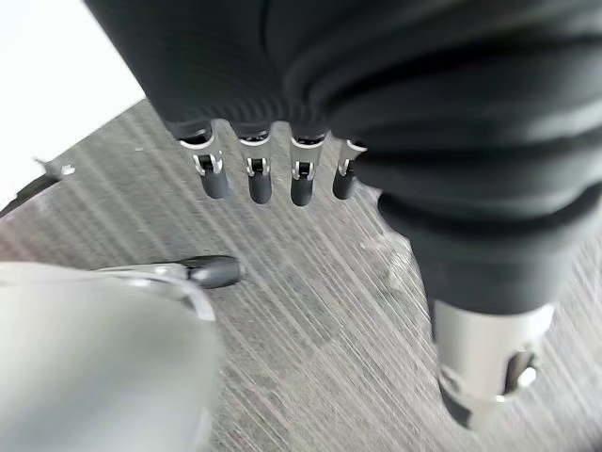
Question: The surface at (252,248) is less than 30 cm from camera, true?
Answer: nope

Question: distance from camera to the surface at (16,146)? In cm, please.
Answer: 55.5 cm

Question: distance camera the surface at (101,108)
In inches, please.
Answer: 22.2 in

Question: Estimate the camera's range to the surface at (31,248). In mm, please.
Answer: 577 mm

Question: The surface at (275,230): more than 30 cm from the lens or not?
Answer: yep

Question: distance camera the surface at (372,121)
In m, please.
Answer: 0.064 m

